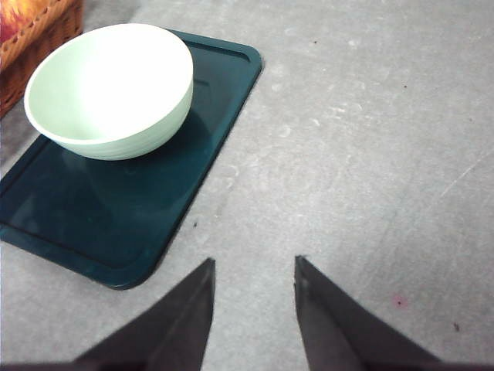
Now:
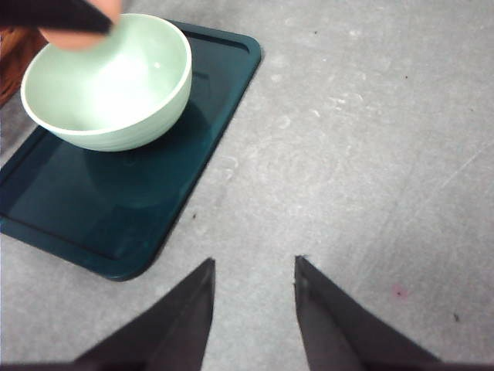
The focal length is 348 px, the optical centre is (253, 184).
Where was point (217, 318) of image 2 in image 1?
[217, 327]
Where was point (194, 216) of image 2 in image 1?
[195, 225]
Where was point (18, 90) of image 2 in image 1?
[21, 99]
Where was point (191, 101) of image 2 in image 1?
[192, 109]
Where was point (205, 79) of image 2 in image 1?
[206, 88]
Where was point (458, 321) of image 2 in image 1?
[458, 330]
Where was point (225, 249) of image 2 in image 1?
[226, 257]
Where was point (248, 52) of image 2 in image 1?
[248, 61]
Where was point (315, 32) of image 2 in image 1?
[315, 42]
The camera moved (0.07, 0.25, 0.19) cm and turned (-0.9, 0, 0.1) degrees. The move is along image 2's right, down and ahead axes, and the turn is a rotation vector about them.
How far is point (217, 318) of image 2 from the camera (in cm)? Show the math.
Same point in image 1: (217, 327)
Lens distortion: small
With the camera's turn undone = (217, 327) rotated by (0.9, 0, -0.1) degrees = (217, 321)
Shift in y = 321 - 318 = 3 px, too small to triangulate
Estimated depth ≈ 23.6 cm
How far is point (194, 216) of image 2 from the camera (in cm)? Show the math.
Same point in image 1: (195, 225)
Lens distortion: small
With the camera's turn undone = (195, 225) rotated by (0.9, 0, -0.1) degrees = (195, 220)
Shift in y = 220 - 216 = 4 px, too small to triangulate
Estimated depth ≈ 27.4 cm
